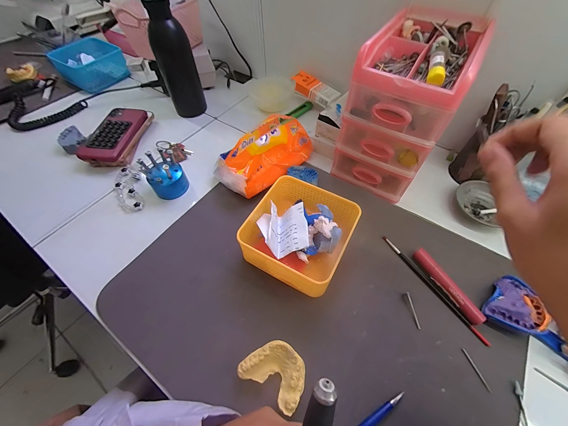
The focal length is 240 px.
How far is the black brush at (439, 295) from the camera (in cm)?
33.1
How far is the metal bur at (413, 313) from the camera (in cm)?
31.3
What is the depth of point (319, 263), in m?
0.311
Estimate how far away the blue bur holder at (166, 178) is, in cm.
41.5
